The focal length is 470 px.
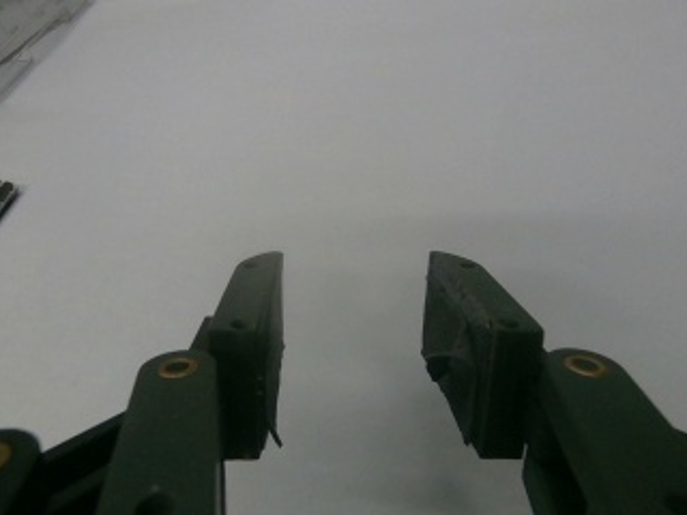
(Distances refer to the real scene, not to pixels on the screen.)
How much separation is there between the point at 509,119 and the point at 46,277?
19.2 centimetres

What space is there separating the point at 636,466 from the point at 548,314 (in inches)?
3.27

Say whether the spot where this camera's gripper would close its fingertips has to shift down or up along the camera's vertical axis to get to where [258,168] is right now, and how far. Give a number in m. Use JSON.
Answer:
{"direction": "up", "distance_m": 0.044}

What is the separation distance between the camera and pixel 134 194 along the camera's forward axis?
199 millimetres

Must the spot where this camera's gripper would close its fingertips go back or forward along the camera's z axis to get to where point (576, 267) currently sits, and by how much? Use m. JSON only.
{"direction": "forward", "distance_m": 0.026}

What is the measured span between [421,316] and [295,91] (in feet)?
0.442

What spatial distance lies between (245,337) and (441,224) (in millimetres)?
100

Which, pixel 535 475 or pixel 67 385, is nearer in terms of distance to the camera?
pixel 535 475

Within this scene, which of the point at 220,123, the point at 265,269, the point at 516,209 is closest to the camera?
the point at 265,269

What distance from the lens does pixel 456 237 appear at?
153 millimetres

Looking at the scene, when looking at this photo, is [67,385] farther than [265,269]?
Yes

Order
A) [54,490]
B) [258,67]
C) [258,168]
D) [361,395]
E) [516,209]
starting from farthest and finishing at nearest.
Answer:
1. [258,67]
2. [258,168]
3. [516,209]
4. [361,395]
5. [54,490]

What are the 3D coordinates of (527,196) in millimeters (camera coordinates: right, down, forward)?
(60, -20, 157)

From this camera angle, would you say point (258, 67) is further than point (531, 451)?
Yes

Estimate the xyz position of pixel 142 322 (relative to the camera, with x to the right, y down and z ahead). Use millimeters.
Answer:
(-70, 23, 157)

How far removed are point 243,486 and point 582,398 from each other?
90 millimetres

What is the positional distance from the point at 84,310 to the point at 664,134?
21.0cm

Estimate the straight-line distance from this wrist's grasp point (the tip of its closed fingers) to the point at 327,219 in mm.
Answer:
60

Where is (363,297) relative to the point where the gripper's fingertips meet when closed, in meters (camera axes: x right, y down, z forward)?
(0.005, 0.006, 0.033)

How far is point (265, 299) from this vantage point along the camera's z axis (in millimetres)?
83

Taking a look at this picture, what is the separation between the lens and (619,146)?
0.162m

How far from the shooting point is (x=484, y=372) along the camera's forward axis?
0.242 ft

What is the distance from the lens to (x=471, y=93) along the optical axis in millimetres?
194

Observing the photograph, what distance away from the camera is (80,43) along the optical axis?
31.1 cm

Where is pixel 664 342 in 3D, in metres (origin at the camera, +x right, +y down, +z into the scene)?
(0.080, 0.021, 0.122)

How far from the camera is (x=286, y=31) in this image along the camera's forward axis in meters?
0.257

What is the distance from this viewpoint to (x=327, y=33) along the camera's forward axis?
0.245 metres
